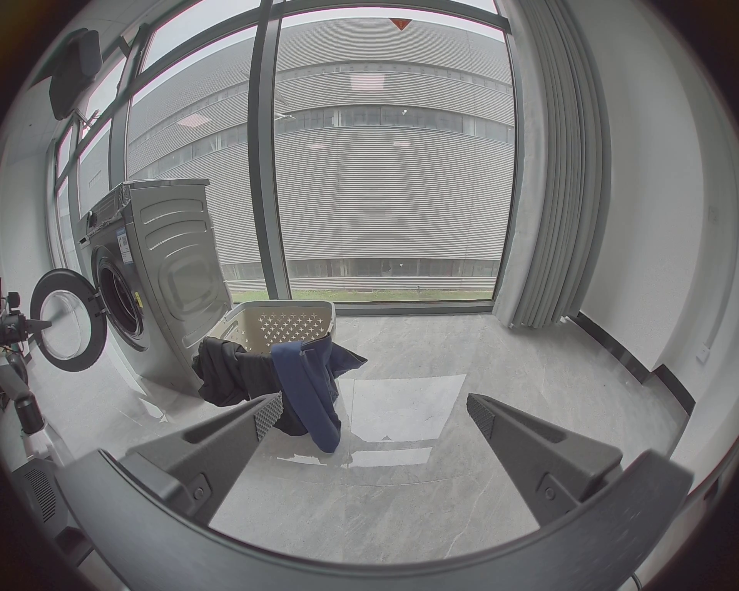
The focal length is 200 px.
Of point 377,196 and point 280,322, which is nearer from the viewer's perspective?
point 280,322

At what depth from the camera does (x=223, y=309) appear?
786mm

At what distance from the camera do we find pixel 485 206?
1.052 m

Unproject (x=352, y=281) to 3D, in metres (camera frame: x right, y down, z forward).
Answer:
(-0.106, -0.084, 1.253)

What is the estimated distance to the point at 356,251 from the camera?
1.167m

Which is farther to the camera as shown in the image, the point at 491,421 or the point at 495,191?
the point at 495,191

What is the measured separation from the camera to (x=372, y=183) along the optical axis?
3.283 feet

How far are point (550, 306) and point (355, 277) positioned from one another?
4.070 feet

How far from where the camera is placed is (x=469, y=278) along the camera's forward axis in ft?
4.131

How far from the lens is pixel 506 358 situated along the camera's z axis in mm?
851

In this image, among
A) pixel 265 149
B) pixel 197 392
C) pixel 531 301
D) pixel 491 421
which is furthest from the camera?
pixel 531 301

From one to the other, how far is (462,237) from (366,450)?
1189 mm

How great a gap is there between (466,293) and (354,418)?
1.087 meters

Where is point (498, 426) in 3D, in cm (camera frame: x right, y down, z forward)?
(5.9, 6.0, 7.1)

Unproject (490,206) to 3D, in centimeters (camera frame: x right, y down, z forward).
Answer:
(74.3, -54.8, 104.9)

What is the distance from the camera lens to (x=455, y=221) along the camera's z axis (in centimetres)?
109.5

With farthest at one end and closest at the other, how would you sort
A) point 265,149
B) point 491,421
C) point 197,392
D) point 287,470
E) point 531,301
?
point 531,301, point 265,149, point 197,392, point 287,470, point 491,421

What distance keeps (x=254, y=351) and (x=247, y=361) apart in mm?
294

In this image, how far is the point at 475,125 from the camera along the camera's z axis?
0.839m

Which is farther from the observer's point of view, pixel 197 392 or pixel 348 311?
pixel 348 311

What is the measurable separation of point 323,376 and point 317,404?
8.4cm

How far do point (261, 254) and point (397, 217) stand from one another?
0.783 m

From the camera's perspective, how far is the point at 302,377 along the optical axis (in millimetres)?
440
